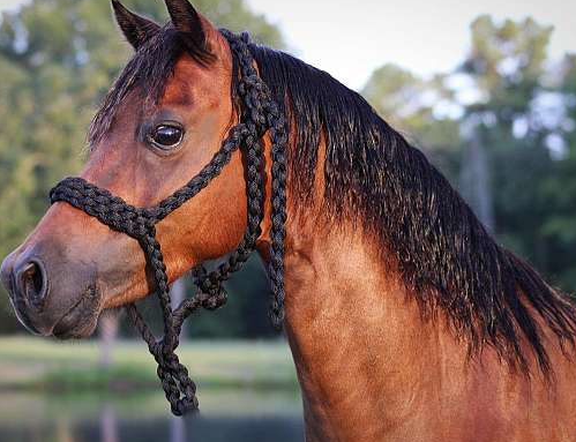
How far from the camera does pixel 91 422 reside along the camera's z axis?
14.9 m

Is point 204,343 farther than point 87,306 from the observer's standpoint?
Yes

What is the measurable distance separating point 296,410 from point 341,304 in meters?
15.1

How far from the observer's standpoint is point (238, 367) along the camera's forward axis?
78.2 feet

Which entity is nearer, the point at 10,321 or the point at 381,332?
the point at 381,332

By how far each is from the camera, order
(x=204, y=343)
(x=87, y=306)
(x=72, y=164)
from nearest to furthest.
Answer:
(x=87, y=306) → (x=72, y=164) → (x=204, y=343)

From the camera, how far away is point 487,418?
101 inches

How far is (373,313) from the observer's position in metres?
2.62

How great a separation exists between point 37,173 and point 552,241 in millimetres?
20718

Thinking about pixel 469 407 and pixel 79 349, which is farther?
pixel 79 349

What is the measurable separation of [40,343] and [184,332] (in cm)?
637

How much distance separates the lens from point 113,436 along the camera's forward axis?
13104mm

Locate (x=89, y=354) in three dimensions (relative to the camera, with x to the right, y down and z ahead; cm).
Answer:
(-691, 466, 2901)

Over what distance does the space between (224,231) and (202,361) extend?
75.5 feet

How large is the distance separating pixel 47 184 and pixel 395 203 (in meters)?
27.5

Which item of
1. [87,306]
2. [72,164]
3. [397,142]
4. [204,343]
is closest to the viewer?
[87,306]

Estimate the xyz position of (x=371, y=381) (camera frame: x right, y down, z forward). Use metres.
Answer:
(0.26, 0.50, 2.58)

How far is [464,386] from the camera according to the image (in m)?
2.63

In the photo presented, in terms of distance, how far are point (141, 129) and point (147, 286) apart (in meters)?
0.47

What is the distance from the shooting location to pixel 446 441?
100 inches

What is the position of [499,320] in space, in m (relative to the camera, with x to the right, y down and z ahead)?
(0.70, 0.33, 2.77)

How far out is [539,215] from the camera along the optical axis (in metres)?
35.0

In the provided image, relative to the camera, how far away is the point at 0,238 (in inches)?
1111
